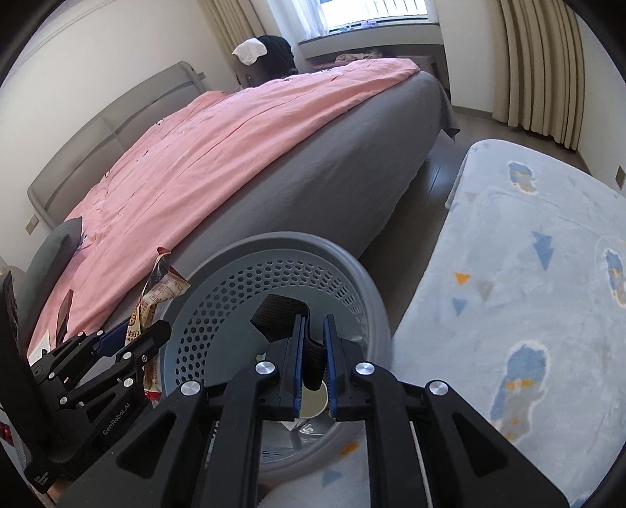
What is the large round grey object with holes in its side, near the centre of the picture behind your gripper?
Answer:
It is a grey plastic basket with perforated sides.
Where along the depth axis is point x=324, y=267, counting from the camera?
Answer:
Around 0.27 metres
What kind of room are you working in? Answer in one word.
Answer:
Bedroom
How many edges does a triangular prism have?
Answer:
A triangular prism has nine edges.
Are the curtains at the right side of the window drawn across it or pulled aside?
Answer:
The curtains are pulled aside, leaving the window uncovered.
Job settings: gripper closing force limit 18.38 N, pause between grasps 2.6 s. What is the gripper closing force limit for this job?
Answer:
The gripper closing force limit is 18.38 N.
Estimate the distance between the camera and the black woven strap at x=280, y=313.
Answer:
Around 0.13 metres
